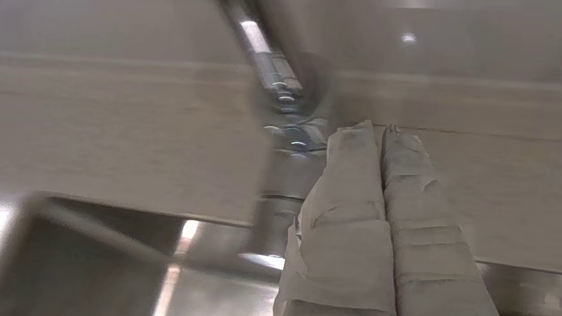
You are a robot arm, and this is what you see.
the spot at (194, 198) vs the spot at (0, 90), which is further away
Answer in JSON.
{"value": "spot at (0, 90)"}
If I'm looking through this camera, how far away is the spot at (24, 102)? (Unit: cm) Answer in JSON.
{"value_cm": 41.8}
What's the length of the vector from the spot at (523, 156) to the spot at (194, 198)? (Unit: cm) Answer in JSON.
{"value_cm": 24.2}
